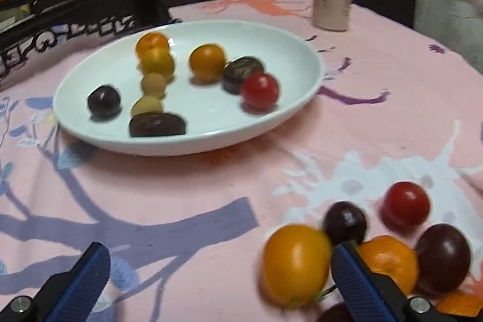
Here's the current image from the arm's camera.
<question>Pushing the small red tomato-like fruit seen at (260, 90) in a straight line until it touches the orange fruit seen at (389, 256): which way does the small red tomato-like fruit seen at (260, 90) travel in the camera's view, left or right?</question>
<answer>Right</answer>
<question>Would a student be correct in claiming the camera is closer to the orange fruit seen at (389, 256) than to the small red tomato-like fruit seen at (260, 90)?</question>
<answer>Yes</answer>
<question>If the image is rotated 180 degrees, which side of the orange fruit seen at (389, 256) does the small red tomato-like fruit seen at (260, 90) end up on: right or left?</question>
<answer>Right</answer>
